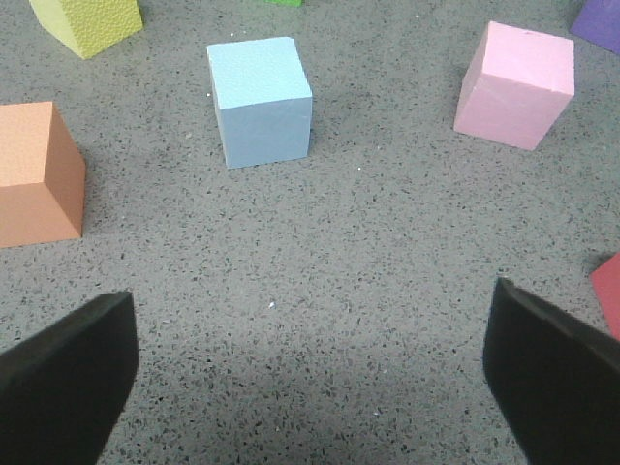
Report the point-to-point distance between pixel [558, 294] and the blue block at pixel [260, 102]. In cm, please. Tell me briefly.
About 22.4 centimetres apart.
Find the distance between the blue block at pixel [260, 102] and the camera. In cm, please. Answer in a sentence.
It's about 29.5 centimetres away.
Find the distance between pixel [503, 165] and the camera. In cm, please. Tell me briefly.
Somewhere near 35.9 centimetres.
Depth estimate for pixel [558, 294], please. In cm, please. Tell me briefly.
Looks like 30.4 centimetres.
